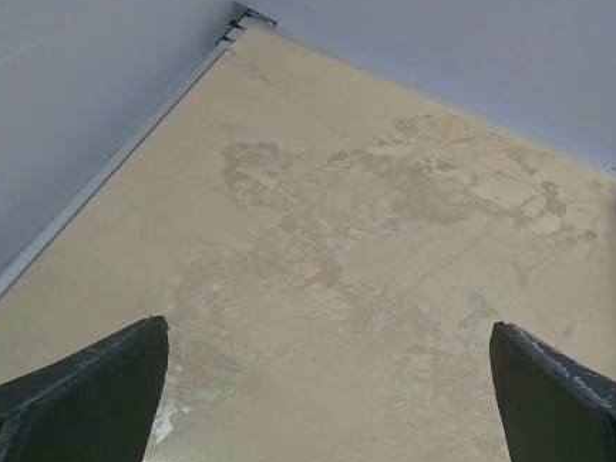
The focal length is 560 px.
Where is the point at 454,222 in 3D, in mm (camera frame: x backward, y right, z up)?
(-537, 145, 8)

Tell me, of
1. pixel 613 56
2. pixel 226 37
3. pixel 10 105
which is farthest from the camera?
pixel 226 37

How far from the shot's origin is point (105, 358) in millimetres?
115

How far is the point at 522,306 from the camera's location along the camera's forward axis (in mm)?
490

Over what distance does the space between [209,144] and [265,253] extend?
0.448ft

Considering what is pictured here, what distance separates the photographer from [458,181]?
57.1 centimetres

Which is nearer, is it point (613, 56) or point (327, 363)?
point (327, 363)

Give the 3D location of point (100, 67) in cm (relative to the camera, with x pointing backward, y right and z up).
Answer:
(-50.8, -18.2, 14.4)

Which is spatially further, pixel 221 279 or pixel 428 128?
pixel 428 128

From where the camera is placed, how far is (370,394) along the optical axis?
16.62 inches

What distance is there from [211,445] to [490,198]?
36.1 centimetres

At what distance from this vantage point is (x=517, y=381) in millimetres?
121

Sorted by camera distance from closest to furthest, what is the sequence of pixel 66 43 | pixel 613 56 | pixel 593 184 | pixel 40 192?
pixel 66 43 < pixel 40 192 < pixel 613 56 < pixel 593 184

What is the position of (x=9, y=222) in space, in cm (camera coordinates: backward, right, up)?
(-46.7, -23.9, 0.7)

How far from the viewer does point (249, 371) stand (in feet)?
1.382

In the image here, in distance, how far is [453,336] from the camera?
462mm

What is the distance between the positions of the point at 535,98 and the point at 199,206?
1.294 feet

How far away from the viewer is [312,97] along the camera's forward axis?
61.4 cm

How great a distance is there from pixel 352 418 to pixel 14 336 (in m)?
0.251

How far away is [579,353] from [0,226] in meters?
0.497

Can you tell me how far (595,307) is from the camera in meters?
0.500

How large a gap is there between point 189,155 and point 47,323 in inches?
7.82

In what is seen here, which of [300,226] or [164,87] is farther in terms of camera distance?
[164,87]
